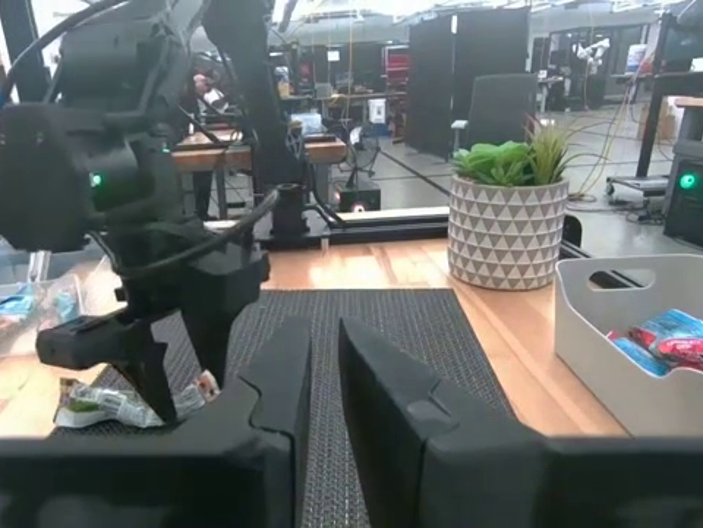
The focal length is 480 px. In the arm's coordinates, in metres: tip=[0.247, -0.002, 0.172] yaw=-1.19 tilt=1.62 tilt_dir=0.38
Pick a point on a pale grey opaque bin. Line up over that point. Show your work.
Pale grey opaque bin: pixel (686, 404)
Where the gripper would land: below the picture
Gap right in the picture ≈ 0.218 m
Gap up in the picture ≈ 0.140 m
Picture right, in the arm's axes = (cos(yaw), sin(yaw)) = (cos(-1.19), sin(-1.19)) = (0.372, -0.928)
Picture up, in the arm's axes = (-sin(yaw), cos(yaw)) = (0.928, 0.372)
Move = gap right × picture right + gap up × picture up = 0.218 × (0.372, -0.928) + 0.140 × (0.928, 0.372) = (0.211, -0.150) m
New position = tip + move = (0.247, -0.002) + (0.211, -0.150) = (0.458, -0.152) m
Distance to move = √(0.211² + (-0.150)²) = 0.259 m
Lined up before the move (within 0.02 m)? 0.259 ≥ 0.02, so no
